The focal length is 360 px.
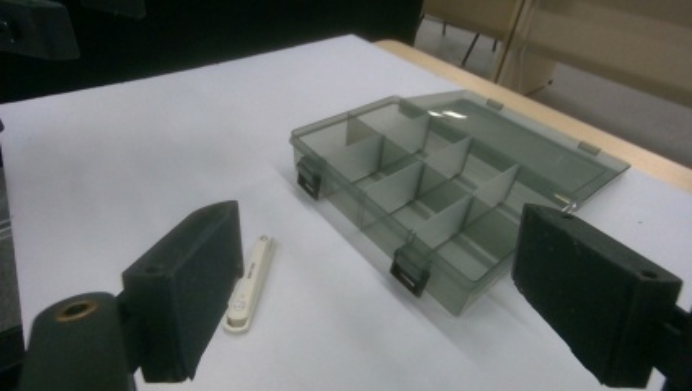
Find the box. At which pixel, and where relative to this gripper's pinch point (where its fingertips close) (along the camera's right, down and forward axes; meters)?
[425,188], offset (0.057, -0.012, 0.179)

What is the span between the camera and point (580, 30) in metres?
1.39

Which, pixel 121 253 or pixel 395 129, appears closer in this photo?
pixel 121 253

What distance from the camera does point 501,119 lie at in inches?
16.41

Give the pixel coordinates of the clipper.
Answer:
(248,285)

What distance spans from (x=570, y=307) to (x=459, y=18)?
1.97 m

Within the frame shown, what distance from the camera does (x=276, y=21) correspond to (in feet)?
3.08

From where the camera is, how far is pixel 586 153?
0.37 metres

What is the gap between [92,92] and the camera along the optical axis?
418mm

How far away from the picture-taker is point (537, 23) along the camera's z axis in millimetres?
1504

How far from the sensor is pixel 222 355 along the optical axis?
202 millimetres

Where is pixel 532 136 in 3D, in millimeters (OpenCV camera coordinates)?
(208, -66, 392)

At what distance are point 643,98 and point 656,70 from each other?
94.9 centimetres

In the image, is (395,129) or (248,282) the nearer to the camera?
(248,282)

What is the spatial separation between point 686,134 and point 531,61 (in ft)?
2.75

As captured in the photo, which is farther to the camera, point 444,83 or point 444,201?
point 444,83

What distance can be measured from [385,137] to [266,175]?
11.3cm

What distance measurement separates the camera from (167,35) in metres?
0.76

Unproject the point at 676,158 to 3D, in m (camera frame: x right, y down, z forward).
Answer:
(1.479, -0.163, 1.575)
